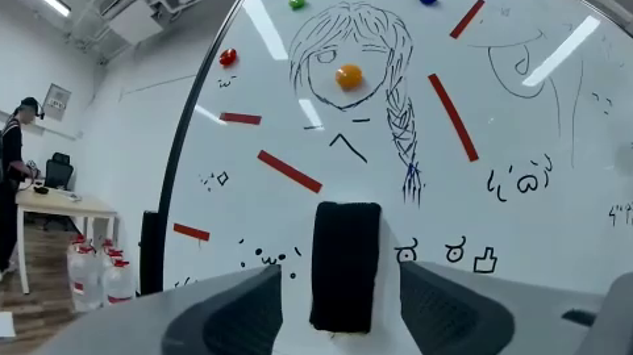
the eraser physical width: 0.05 meters
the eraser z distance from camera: 0.15 meters
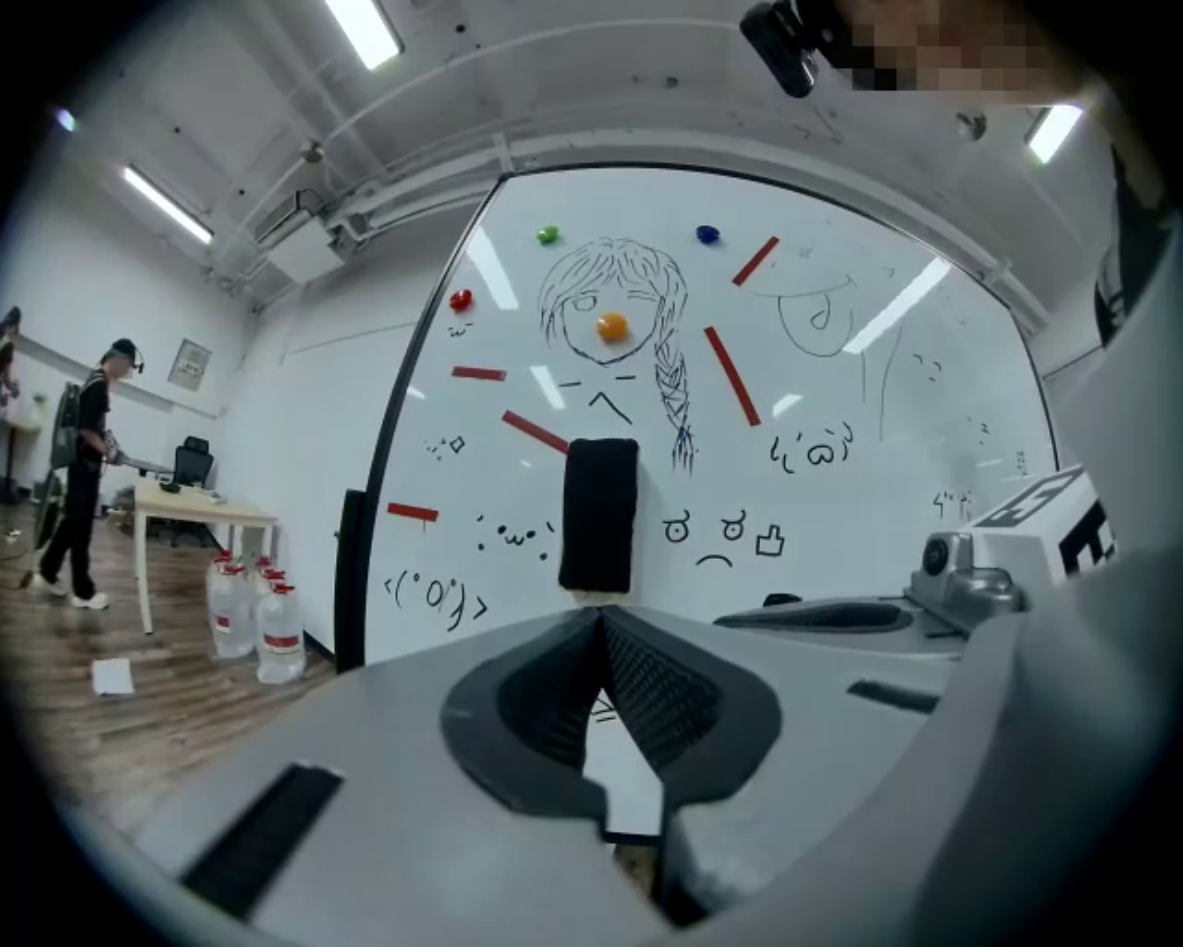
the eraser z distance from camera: 0.19 meters
